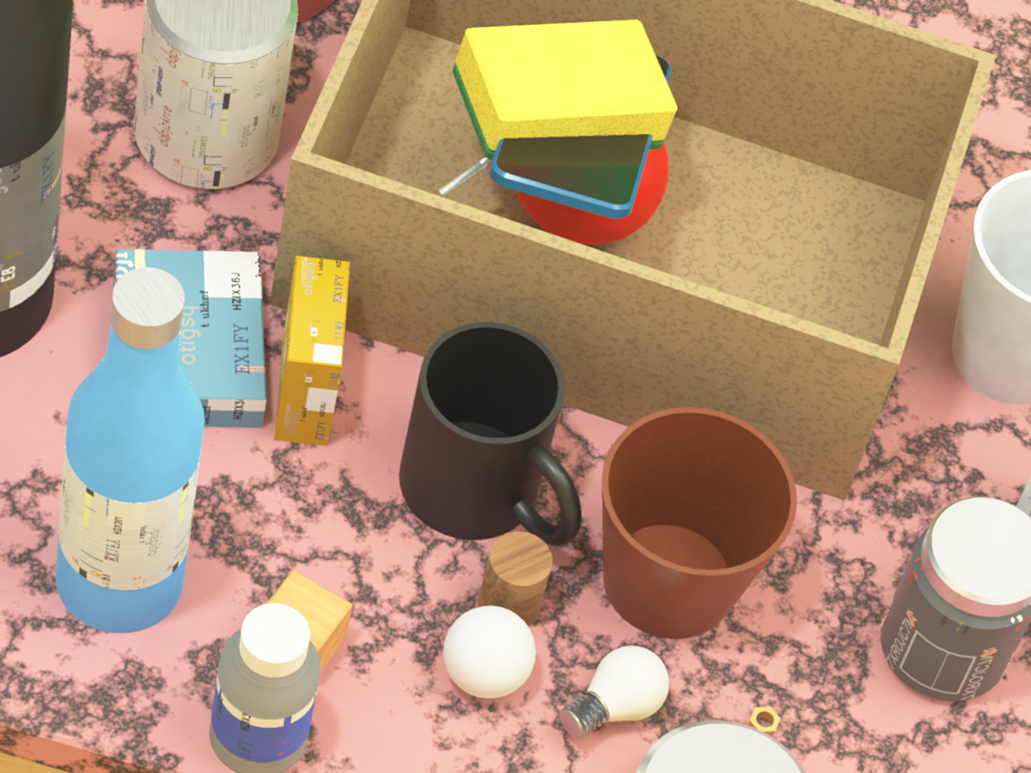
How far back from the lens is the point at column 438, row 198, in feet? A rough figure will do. Roughly 6 ft from the viewpoint.
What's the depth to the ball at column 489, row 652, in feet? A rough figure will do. It's roughly 6 ft from the lens.
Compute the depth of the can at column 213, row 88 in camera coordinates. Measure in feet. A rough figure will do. 6 ft or so.
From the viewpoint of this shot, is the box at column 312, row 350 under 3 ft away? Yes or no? No
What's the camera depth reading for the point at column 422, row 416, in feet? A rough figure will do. Depth: 6 ft.
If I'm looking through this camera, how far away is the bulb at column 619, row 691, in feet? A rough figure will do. About 6 ft.
